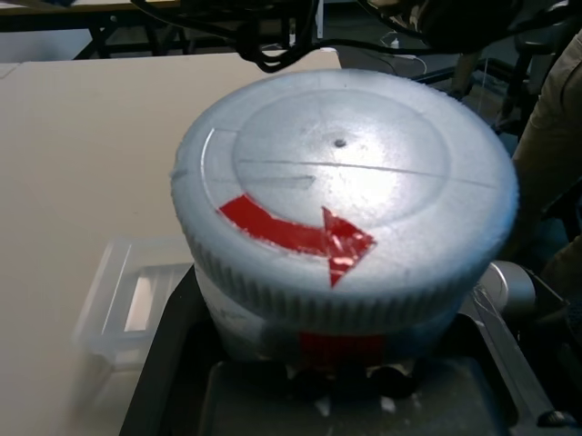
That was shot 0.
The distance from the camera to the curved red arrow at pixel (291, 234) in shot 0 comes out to 58 mm.
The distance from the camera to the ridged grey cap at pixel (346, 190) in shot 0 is 63 mm.
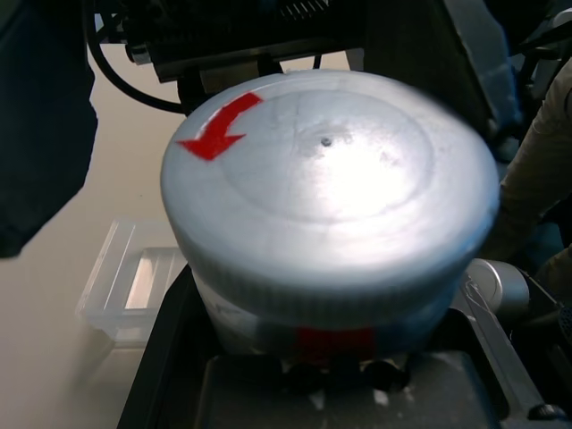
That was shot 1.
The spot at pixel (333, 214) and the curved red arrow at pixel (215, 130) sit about 28 mm from each other.
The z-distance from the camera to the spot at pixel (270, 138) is 66 mm.
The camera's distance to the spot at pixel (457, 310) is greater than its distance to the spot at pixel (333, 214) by 22 mm.
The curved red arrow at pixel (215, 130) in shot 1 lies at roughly 67 mm from the camera.
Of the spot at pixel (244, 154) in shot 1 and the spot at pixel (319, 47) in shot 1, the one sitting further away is the spot at pixel (319, 47) in shot 1.
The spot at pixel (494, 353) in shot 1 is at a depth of 71 mm.
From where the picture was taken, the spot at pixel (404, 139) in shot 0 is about 70 mm away.
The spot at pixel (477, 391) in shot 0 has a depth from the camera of 63 mm.
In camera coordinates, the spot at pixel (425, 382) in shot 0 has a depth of 65 mm.
